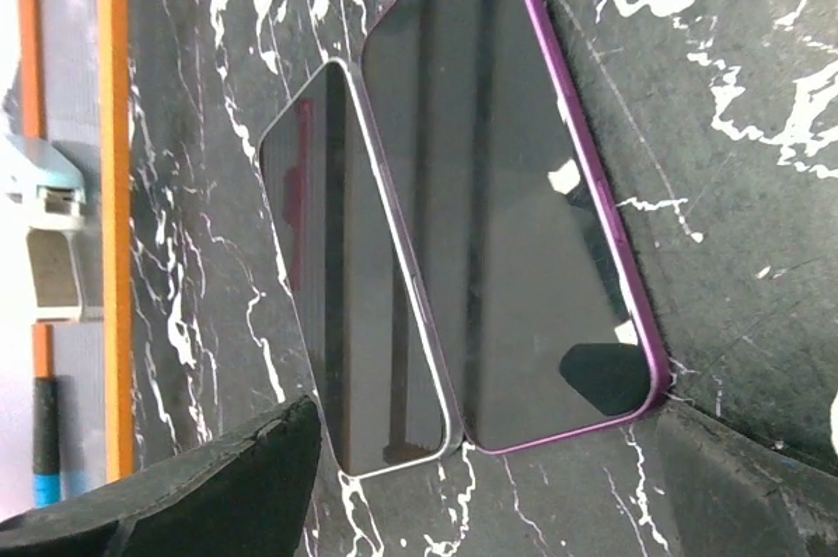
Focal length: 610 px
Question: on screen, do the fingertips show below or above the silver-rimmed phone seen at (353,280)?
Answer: Below.

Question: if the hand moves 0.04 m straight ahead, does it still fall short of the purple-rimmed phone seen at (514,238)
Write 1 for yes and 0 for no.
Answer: 1

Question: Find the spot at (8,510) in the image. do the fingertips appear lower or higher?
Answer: Higher.

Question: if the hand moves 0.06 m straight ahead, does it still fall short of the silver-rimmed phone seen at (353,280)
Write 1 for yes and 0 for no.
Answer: 1

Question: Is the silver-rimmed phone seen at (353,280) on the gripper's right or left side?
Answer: Left.

